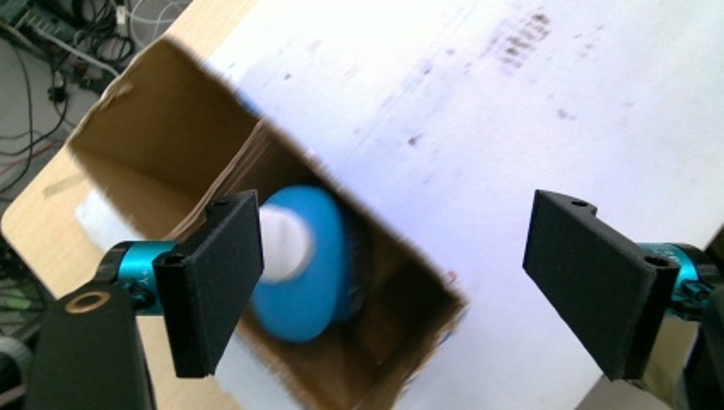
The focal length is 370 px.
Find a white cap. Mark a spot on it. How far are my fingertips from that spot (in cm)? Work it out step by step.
Where the fingertips would meet: pixel (393, 229), depth ≈ 11.4 cm
White cap: pixel (287, 240), depth ≈ 16.7 cm
Forward = object depth − fingertip depth = 16.7 − 11.4 = 5.3 cm
Right of the fingertips ≈ -4.3 cm
Down from the fingertips ≈ 0.8 cm
Distance = √(forward² + right² + down²) = √(5.3² + (-4.3)² + 0.8²) = 6.9 cm
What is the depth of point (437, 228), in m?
0.351
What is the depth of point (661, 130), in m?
0.337
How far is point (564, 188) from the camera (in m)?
0.341
